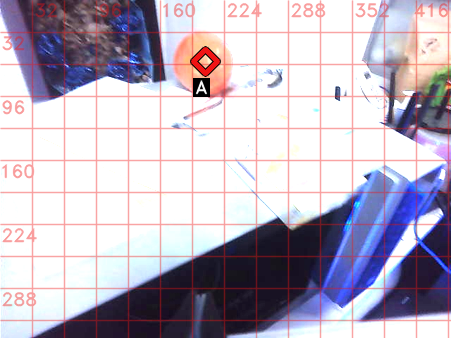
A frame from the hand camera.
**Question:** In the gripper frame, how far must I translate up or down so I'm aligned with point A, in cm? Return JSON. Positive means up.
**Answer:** {"up_cm": 0.6}

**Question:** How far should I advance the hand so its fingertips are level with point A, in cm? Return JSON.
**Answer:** {"result_cm": 33.6}

